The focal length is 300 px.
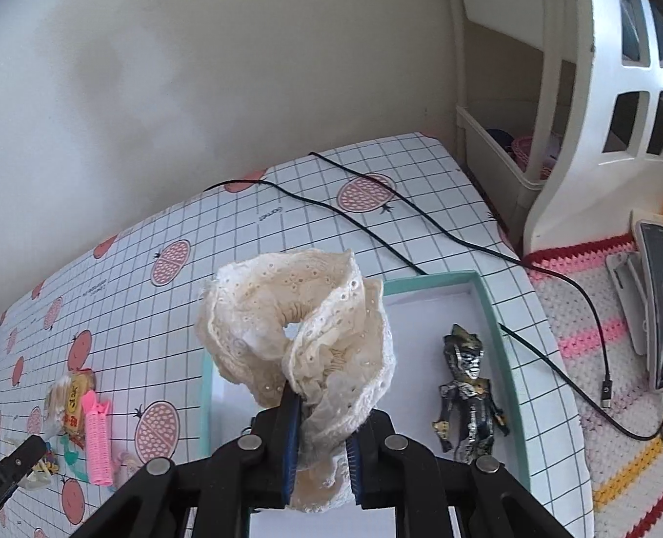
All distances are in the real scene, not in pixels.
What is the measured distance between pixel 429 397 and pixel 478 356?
48 mm

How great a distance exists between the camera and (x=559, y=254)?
0.231 meters

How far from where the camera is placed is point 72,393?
23.5cm

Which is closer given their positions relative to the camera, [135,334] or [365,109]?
[135,334]

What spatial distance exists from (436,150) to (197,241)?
0.328m

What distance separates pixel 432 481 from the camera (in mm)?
56

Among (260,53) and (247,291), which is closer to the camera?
(247,291)

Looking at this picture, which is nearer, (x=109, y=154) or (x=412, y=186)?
(x=412, y=186)

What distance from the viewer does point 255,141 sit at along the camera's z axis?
0.441m

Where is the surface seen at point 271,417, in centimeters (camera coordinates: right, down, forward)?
(-1.9, 4.7, 8.5)

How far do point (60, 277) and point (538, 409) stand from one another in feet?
2.495

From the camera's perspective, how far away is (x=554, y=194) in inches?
7.20

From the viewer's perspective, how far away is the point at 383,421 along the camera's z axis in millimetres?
86

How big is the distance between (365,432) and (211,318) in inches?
2.83

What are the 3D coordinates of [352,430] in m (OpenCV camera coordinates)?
(0.007, 0.051, 0.086)

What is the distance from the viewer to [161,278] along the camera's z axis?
13.08 inches

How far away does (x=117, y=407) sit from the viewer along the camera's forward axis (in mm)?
243

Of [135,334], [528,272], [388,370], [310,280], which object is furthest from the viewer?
[135,334]

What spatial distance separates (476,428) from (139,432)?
30.1 cm

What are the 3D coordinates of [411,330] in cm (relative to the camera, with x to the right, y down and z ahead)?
(6.3, 4.8, 22.8)

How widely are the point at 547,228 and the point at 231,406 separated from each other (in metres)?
0.325

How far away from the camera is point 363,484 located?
61 millimetres

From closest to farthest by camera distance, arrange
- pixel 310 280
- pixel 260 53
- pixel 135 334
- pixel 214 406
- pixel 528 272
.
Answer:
1. pixel 310 280
2. pixel 214 406
3. pixel 528 272
4. pixel 135 334
5. pixel 260 53
